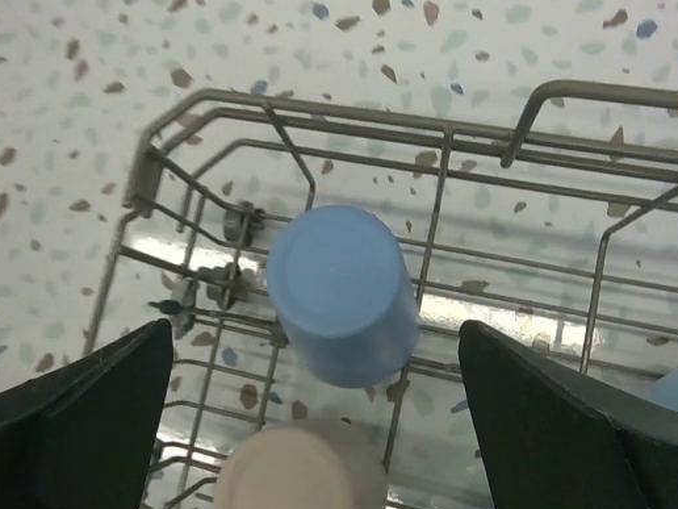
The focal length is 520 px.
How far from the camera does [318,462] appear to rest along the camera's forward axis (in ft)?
0.70

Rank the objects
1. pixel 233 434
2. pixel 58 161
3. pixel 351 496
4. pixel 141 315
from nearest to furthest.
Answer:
pixel 351 496
pixel 233 434
pixel 141 315
pixel 58 161

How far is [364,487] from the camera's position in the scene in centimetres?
23.2

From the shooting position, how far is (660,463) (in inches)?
2.55

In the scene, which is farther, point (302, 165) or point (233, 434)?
point (233, 434)

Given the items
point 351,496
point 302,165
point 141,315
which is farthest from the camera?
point 141,315

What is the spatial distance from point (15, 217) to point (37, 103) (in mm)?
105

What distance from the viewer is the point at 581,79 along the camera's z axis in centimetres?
39.1

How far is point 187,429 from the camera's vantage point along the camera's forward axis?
0.39 m

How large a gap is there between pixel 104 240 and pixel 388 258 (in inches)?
11.67

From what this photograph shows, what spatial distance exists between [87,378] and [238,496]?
0.14 meters

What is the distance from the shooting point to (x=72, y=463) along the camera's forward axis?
90 millimetres

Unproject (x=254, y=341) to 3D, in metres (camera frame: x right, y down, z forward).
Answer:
(-0.065, 0.067, 0.393)

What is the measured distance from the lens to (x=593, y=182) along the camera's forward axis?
37.8 centimetres

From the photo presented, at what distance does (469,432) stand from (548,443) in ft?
0.94

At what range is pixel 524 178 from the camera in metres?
0.39

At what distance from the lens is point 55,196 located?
43.7 cm

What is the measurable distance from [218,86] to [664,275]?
0.37 metres

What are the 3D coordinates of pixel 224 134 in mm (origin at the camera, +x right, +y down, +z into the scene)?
(-95, -98, 424)

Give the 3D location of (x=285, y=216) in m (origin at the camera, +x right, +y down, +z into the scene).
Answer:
(-0.042, -0.030, 0.406)

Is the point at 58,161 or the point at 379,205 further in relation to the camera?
the point at 58,161

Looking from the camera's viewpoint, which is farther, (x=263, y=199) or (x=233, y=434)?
(x=263, y=199)

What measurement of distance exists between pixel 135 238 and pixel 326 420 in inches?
8.36
